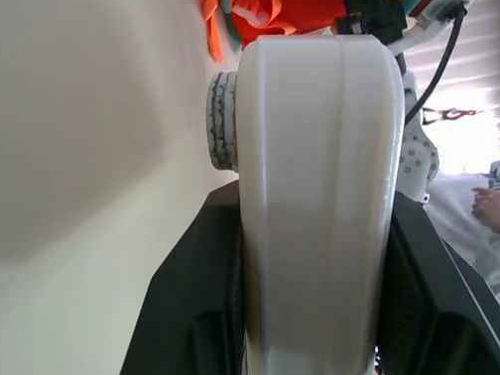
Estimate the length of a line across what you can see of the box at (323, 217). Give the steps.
Actual size ≈ 2.5 cm
Opposite edges: (241, 217), (390, 217)
Size in pixels = 390 − 241 = 149 px
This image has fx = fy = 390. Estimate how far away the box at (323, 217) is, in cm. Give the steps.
Depth = focal length × actual size ÷ size in pixels = 390 × 2.5 ÷ 149 = 6.5 cm
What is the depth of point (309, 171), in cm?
6.2
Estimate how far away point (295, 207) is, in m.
0.06
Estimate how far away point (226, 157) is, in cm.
7.4
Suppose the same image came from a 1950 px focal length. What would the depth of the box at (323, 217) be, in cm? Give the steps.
Depth = focal length × actual size ÷ size in pixels = 1950 × 2.5 ÷ 149 = 32.7 cm
